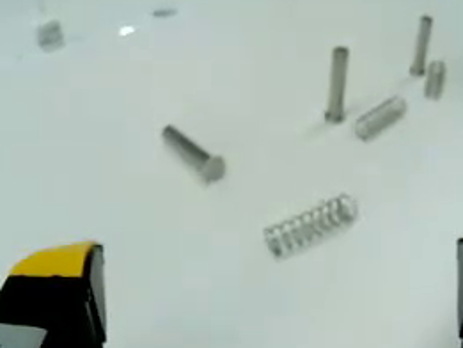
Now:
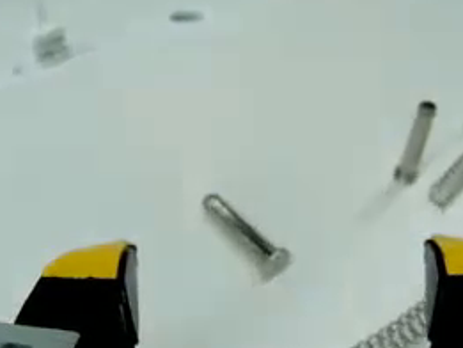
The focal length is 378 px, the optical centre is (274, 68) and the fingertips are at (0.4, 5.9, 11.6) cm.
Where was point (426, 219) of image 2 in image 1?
[351, 148]
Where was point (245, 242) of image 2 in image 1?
[191, 156]
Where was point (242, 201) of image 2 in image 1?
[191, 129]
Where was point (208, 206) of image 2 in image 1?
[166, 136]
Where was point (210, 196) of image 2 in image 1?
[168, 127]
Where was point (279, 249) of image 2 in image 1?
[215, 156]
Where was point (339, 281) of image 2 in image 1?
[267, 185]
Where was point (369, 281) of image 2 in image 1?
[293, 185]
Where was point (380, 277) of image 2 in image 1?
[303, 184]
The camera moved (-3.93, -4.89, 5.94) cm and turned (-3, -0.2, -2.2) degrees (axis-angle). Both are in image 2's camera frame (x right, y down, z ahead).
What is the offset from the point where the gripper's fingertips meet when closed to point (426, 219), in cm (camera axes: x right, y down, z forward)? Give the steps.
Match in image 1: (351, 148)
Lens distortion: too large to triangulate
Depth by eye ~ 20.4 cm
Right of the camera ~ 9.3 cm
Down from the camera ~ 9.2 cm
From the fingertips = (right, down, depth) - fingertips = (9.3, 9.2, 20.4) - (0.4, 5.9, 11.6) = (8.9, 3.3, 8.8) cm
Would the fingertips close on that exact spot? no
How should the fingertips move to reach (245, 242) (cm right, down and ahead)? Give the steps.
Match in image 1: (191, 156)
Lens distortion: too large to triangulate
Depth by eye ~ 18.5 cm
Right of the camera ~ -1.5 cm
Down from the camera ~ 9.2 cm
From the fingertips = (right, down, depth) - fingertips = (-1.5, 9.2, 18.5) - (0.4, 5.9, 11.6) = (-1.9, 3.3, 6.9) cm
Would the fingertips close on that exact spot? no
